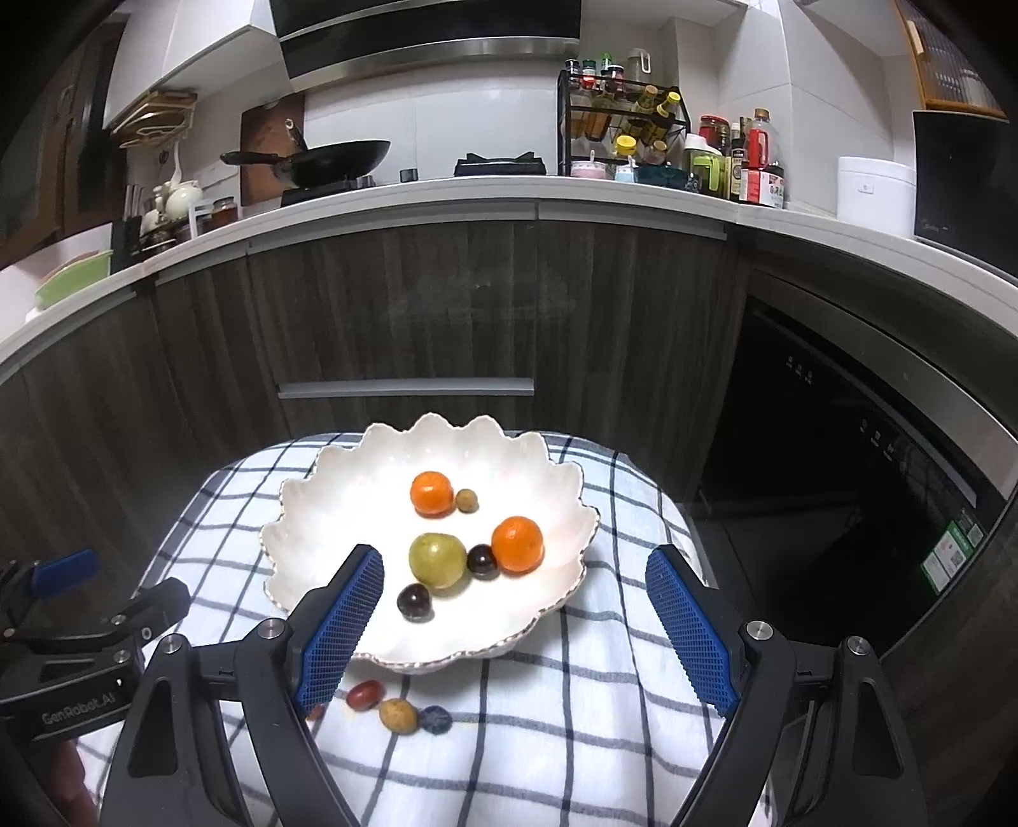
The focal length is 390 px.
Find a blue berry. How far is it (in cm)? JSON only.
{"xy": [432, 719], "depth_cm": 21.0}
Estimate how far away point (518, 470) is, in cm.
39.3
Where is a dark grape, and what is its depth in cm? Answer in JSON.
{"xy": [415, 601], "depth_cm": 27.8}
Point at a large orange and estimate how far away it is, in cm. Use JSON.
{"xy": [517, 544], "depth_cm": 30.8}
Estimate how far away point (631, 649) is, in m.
0.250
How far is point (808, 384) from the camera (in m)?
0.451
